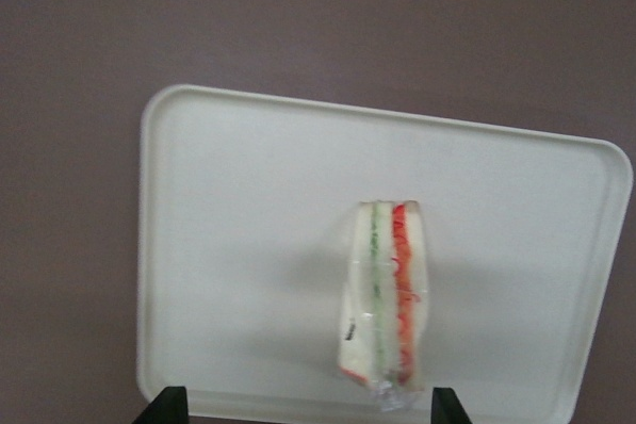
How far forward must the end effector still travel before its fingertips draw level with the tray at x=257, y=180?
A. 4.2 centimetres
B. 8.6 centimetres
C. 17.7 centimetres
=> C. 17.7 centimetres
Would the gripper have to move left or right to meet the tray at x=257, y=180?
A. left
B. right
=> A. left
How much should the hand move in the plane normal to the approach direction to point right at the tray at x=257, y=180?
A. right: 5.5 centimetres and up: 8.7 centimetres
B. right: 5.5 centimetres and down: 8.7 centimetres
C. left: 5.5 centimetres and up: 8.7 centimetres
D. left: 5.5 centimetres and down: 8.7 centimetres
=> C. left: 5.5 centimetres and up: 8.7 centimetres
